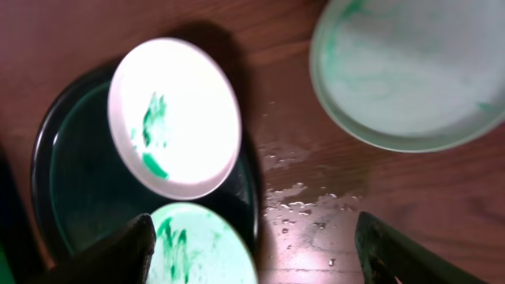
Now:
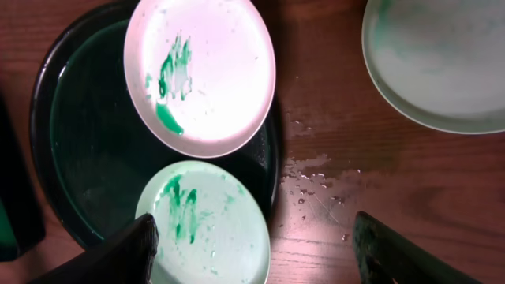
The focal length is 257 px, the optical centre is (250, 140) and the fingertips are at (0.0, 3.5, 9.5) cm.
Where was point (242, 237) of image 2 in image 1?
[232, 272]
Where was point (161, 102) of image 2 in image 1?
[146, 151]
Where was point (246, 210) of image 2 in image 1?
[233, 245]
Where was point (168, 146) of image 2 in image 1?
[156, 191]
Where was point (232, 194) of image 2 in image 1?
[218, 231]
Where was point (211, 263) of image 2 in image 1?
out of view
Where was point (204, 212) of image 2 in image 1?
[195, 251]
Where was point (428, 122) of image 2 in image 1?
[387, 145]
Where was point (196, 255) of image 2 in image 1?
out of view
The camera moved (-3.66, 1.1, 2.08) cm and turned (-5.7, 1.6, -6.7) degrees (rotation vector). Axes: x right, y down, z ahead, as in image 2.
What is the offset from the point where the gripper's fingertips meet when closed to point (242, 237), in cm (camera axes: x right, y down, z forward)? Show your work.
Match in image 1: (232, 272)
Lens distortion: small
With the camera's turn undone = (232, 272) rotated by (5.7, -1.6, 6.7) degrees = (213, 238)
Disparity in x = 213 - 242 = -29 px
Pixels from centre = 213 - 250 = -37 px
Depth = (focal length · move right - pixels from centre · move ahead) / disparity = (257 · (-3.66) - (-37) · 2.08) / (-29) = (-940.62 - (-76.96)) / (-29) = -863.66 / (-29) = 29.8 cm
Right of the camera = (x - centre x) · depth / focal length = (242 - 250) · 29.8 / 257 = -0.9 cm
Down from the camera = (y - centre y) · depth / focal length = (237 - 140) · 29.8 / 257 = 11.2 cm
From the fingertips = (right, down, depth) - fingertips = (-0.9, 11.2, 29.8) - (0.0, 3.5, 9.5) = (-0.9, 7.7, 20.3) cm
Between the fingers? no
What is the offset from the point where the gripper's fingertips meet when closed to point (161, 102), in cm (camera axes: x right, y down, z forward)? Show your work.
Match in image 1: (146, 151)
Lens distortion: small
With the camera's turn undone = (146, 151) rotated by (5.7, -1.6, 6.7) degrees = (138, 113)
Disparity in x = 138 - 161 = -23 px
Pixels from centre = 138 - 250 = -112 px
Depth = (focal length · move right - pixels from centre · move ahead) / disparity = (257 · (-3.66) - (-112) · 2.08) / (-23) = (-940.62 - (-232.96)) / (-23) = -707.66 / (-23) = 30.8 cm
Right of the camera = (x - centre x) · depth / focal length = (161 - 250) · 30.8 / 257 = -10.7 cm
Down from the camera = (y - centre y) · depth / focal length = (102 - 140) · 30.8 / 257 = -4.6 cm
From the fingertips = (right, down, depth) - fingertips = (-10.7, -4.6, 30.8) - (0.0, 3.5, 9.5) = (-10.7, -8.1, 21.3) cm
Between the fingers? no
